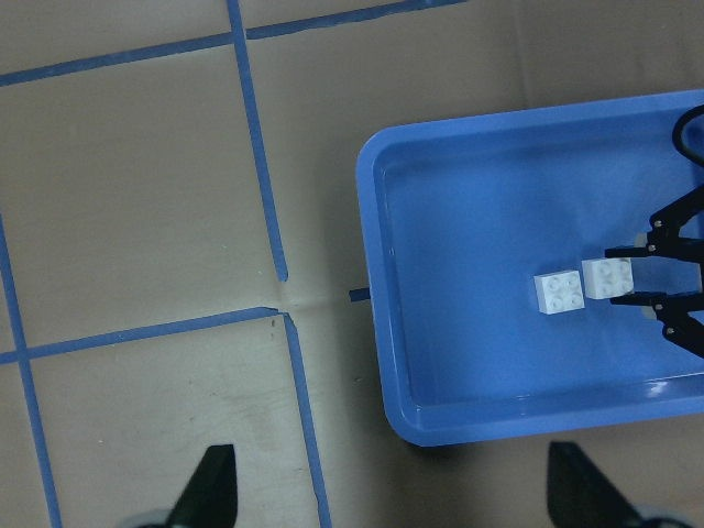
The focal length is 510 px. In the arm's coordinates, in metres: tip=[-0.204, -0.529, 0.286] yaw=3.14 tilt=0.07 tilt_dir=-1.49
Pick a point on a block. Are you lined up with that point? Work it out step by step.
Block: at (558, 290)
Spot straight below the gripper: (372, 325)
Gap right in the image: about 0.157 m
Gap up in the image: about 0.025 m
Image right, in the arm's axes = (cos(yaw), sin(yaw)) = (cos(3.14), sin(3.14)) = (-1.000, 0.002)
Image up, in the arm's axes = (-sin(yaw), cos(yaw)) = (-0.002, -1.000)
Move = gap right * image right + gap up * image up = 0.157 * (-1.000, 0.002) + 0.025 * (-0.002, -1.000) = (-0.157, -0.025) m
New position = tip + move = (-0.204, -0.529) + (-0.157, -0.025) = (-0.361, -0.554) m
Distance to move = sqrt((-0.157)^2 + (-0.025)^2) = 0.159 m
Lined up (within 0.02 m)? 0.159 >= 0.02, so no
